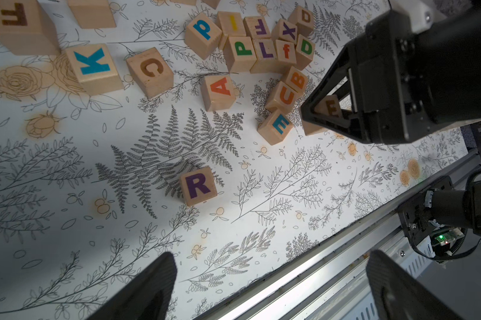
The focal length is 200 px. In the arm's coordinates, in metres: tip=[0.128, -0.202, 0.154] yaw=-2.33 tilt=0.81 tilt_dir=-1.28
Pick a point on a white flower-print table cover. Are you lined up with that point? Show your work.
White flower-print table cover: at (85, 158)
Where the gripper would land if lowered straight down: (210, 221)
Gap right in the image ~ -0.115 m
Gap up in the image ~ 0.059 m
Image right, in the arm's axes = (cos(yaw), sin(yaw)) = (cos(-2.33), sin(-2.33)) = (-0.688, -0.725)
Image up, in the arm's axes = (-sin(yaw), cos(yaw)) = (0.725, -0.688)
Move = gap right * image right + gap up * image up = -0.115 * (-0.688, -0.725) + 0.059 * (0.725, -0.688) = (0.122, 0.043) m
Target = tip + move = (0.128, -0.202) + (0.122, 0.043) = (0.250, -0.159) m
Distance to move = sqrt(0.122**2 + 0.043**2) = 0.129 m
Lined up (within 0.02 m)? 0.129 >= 0.02, so no
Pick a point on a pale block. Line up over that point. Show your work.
Pale block: at (93, 65)
Where the gripper would land if lowered straight down: (210, 221)
Gap right in the image ~ -0.112 m
Gap up in the image ~ 0.131 m
Image right, in the arm's axes = (cos(yaw), sin(yaw)) = (cos(-2.33), sin(-2.33)) = (-0.688, -0.725)
Image up, in the arm's axes = (-sin(yaw), cos(yaw)) = (0.725, -0.688)
Move = gap right * image right + gap up * image up = -0.112 * (-0.688, -0.725) + 0.131 * (0.725, -0.688) = (0.172, -0.009) m
Target = tip + move = (0.128, -0.202) + (0.172, -0.009) = (0.300, -0.211) m
Distance to move = sqrt(0.172**2 + (-0.009)**2) = 0.172 m
Lined up already (within 0.02 m)? 0.172 >= 0.02, so no
